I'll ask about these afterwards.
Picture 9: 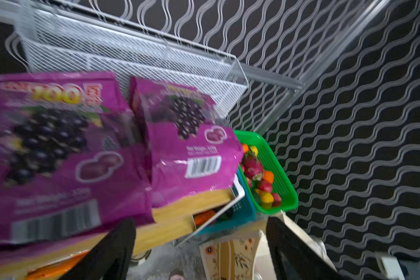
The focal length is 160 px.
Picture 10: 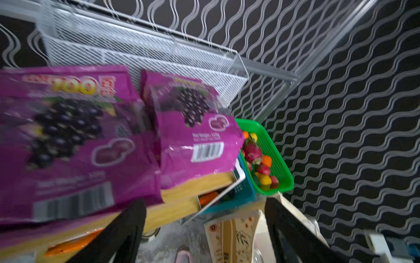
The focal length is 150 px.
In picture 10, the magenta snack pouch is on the left.
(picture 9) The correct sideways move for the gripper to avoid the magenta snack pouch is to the right.
